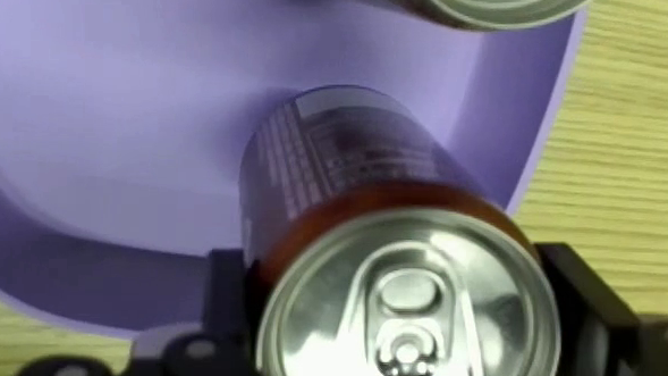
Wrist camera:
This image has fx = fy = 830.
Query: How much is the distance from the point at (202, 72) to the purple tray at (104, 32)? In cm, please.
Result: 3.1
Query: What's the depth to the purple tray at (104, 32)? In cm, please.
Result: 23.3
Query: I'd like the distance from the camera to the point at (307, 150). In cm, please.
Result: 18.1
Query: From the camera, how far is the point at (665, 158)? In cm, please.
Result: 31.1
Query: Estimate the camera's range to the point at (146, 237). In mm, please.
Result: 258
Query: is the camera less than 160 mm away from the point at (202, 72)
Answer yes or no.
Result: no
